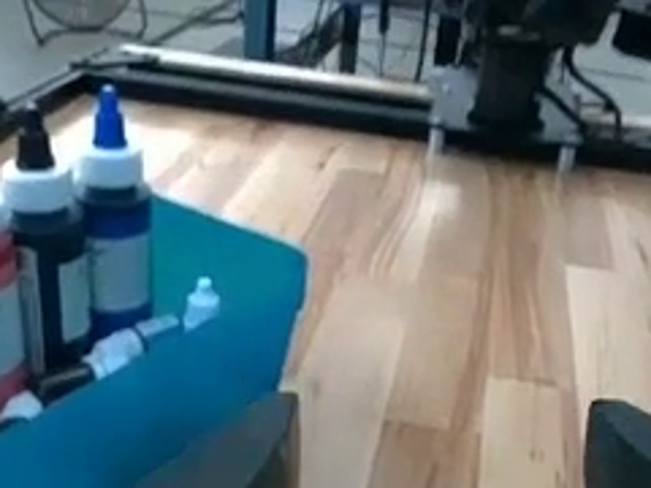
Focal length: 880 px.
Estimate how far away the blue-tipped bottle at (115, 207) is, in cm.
39.9
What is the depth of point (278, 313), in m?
0.37
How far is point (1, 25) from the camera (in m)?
4.25
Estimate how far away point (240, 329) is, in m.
0.34
